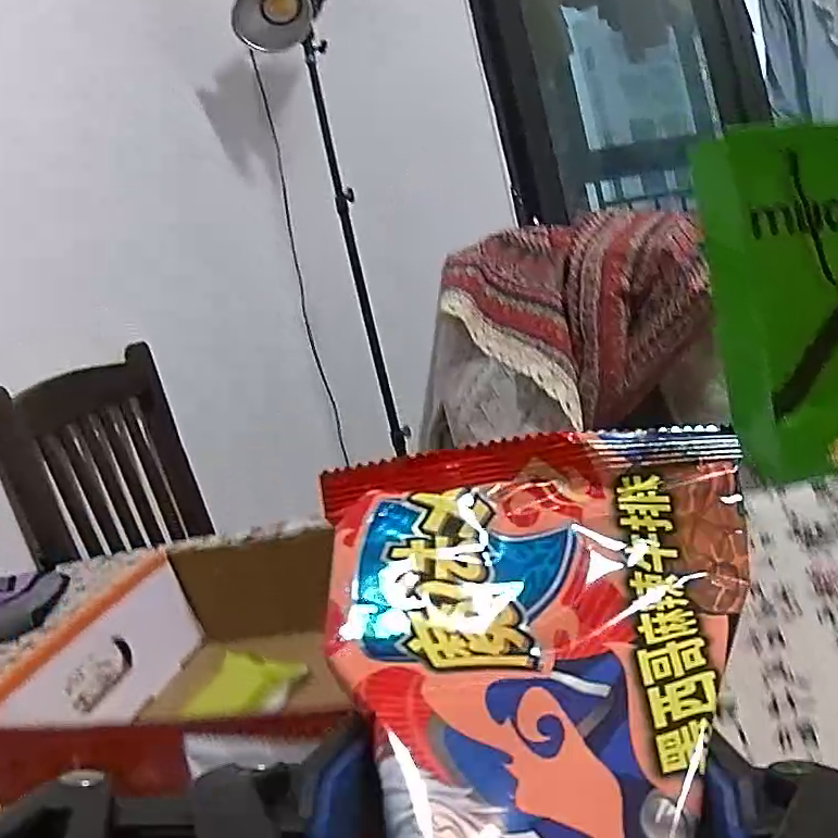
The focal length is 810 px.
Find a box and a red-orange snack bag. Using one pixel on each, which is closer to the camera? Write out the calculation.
Box: pixel (111, 683), depth ≈ 43.0 cm
Red-orange snack bag: pixel (534, 604), depth ≈ 13.7 cm
Compare the depths: 13.7 < 43.0
Closer to the camera: red-orange snack bag
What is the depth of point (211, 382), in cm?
152.5
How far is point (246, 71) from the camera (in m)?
1.737
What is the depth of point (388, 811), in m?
0.115
